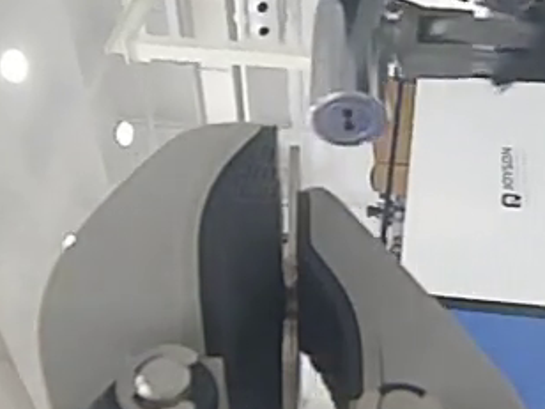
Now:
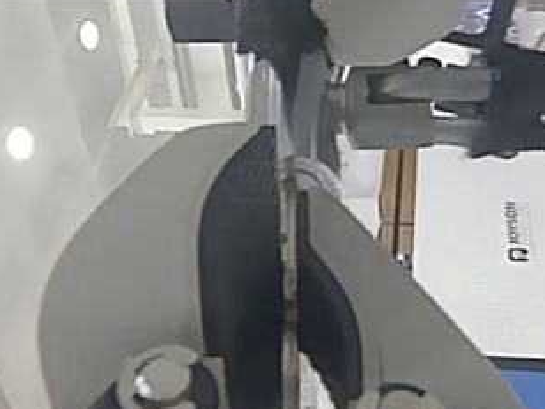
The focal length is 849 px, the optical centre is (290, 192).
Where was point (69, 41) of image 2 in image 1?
out of view
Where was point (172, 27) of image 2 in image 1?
out of view
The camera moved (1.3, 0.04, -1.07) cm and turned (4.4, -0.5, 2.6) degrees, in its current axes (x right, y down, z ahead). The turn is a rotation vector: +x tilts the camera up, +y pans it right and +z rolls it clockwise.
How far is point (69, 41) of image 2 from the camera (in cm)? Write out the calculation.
Same point in image 1: out of view, so can't triangulate
Depth ≈ 610.9 cm
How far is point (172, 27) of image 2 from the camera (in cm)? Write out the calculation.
Same point in image 1: out of view, so can't triangulate
Depth ≈ 517.0 cm
